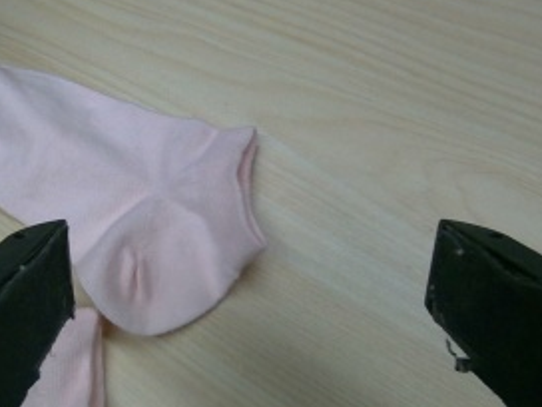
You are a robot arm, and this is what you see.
Q1. What's the camera depth reading for the surface at (295, 324)? Use a full sentence.
A1. The z-distance from the camera to the surface at (295, 324) is 16.4 centimeters.

Q2. Estimate the real-world distance between the surface at (98, 24) and the surface at (541, 96). Use a full sentence.
A2. A string stretched from the surface at (98, 24) to the surface at (541, 96) would measure 21.8 centimeters.

Q3. Would the surface at (268, 220) be more than 7.5 centimeters from the camera in this shot? Answer yes or no.
A3. yes

